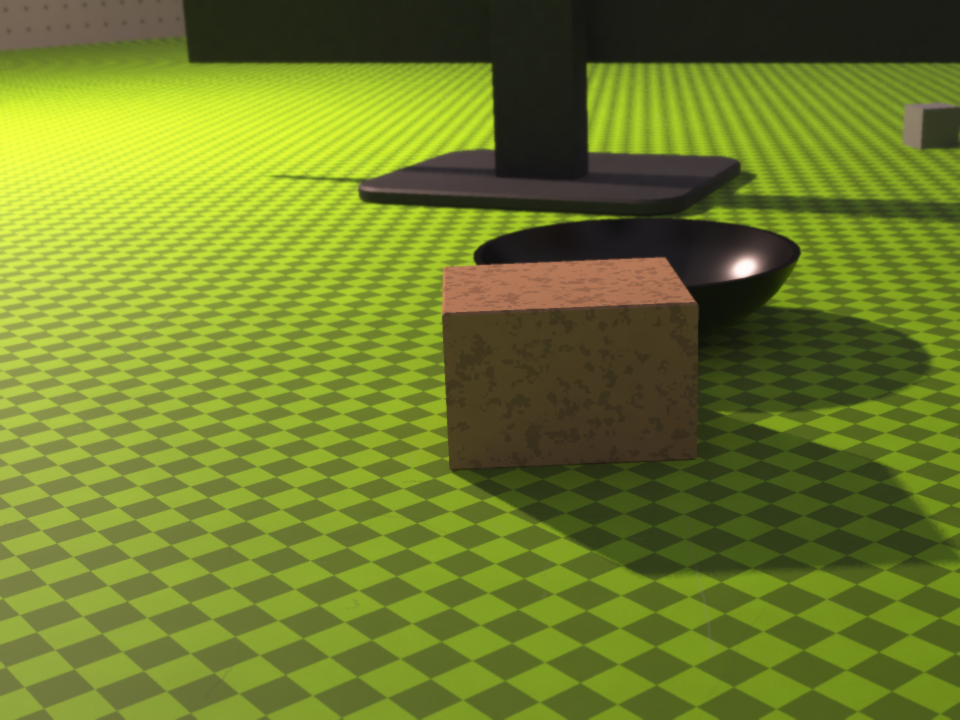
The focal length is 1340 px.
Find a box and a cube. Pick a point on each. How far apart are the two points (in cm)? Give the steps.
Box: at (569, 364), depth ≈ 40.3 cm
Cube: at (931, 125), depth ≈ 96.8 cm
Gap in the image plane ≈ 34.5 cm
Depth gap = 96.8 − 40.3 = 56.5 cm
Straight-line distance = √(gap in the image plane² + depth gap²) = √(34.5² + 56.5²) = 66.2 cm
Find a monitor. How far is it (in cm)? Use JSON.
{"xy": [554, 78], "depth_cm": 83.1}
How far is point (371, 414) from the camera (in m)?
0.466
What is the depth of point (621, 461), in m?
0.412
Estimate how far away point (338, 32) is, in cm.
91.6
